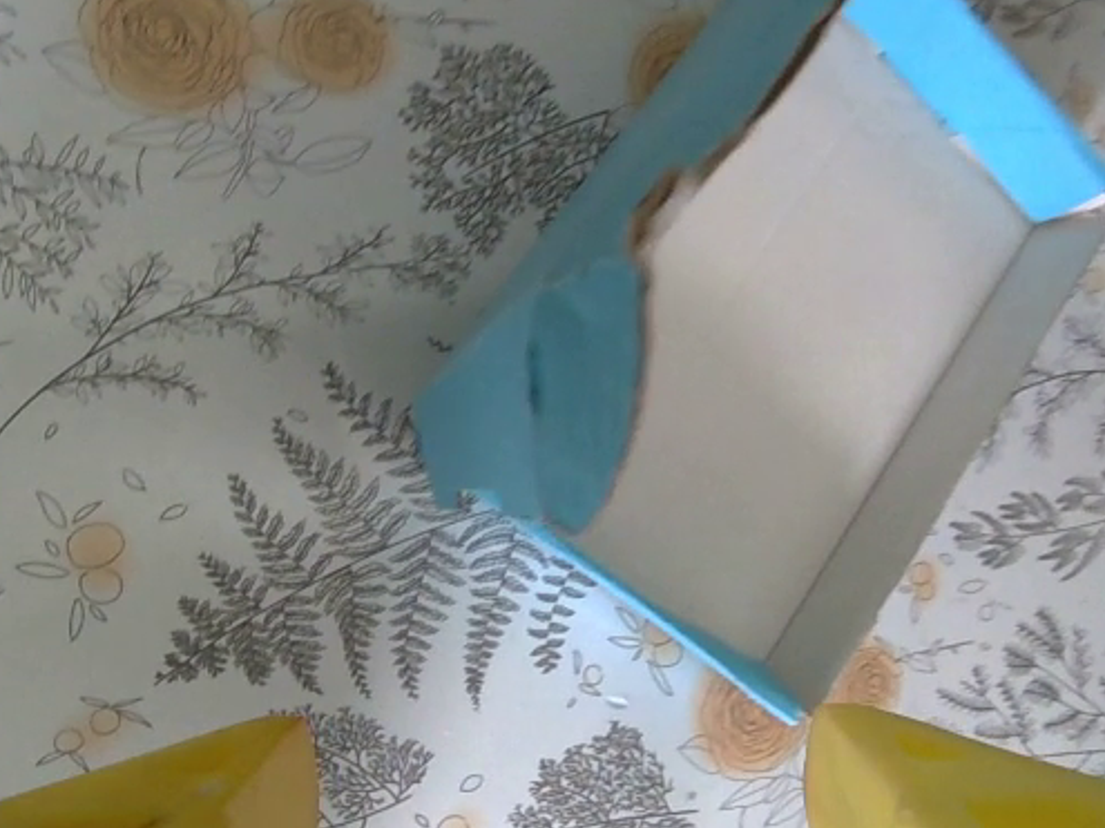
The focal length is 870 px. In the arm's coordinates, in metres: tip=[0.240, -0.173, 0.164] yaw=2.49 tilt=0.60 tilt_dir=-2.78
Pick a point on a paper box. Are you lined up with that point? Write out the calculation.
Paper box: pixel (733, 384)
Spot straight below the gripper: (368, 593)
Offset right in the image: about 0.111 m
Offset up in the image: about 0.059 m
Image right, in the arm's axes = (cos(yaw), sin(yaw)) = (cos(2.49), sin(2.49)) = (-0.795, 0.606)
Image up, in the arm's axes = (-sin(yaw), cos(yaw)) = (-0.606, -0.795)
Move = offset right * image right + offset up * image up = 0.111 * (-0.795, 0.606) + 0.059 * (-0.606, -0.795) = (-0.124, 0.020) m
Target = tip + move = (0.240, -0.173) + (-0.124, 0.020) = (0.116, -0.153) m
Length of the move = sqrt((-0.124)^2 + 0.020^2) = 0.126 m
Lined up (within 0.02 m)? 0.126 >= 0.02, so no
